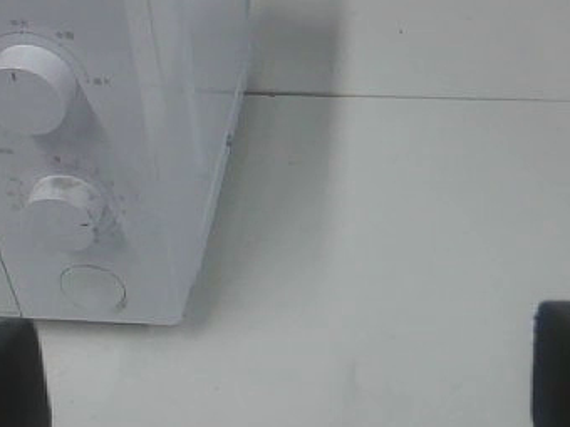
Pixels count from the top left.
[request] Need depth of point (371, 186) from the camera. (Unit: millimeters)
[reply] 469 millimeters
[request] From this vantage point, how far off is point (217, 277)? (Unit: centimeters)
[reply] 42.0 centimeters
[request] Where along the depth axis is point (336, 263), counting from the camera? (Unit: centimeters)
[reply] 42.6 centimeters
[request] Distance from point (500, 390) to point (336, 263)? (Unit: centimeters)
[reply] 10.1 centimeters
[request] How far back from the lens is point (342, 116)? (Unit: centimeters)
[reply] 51.5 centimeters
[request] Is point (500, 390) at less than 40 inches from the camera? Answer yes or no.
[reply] yes
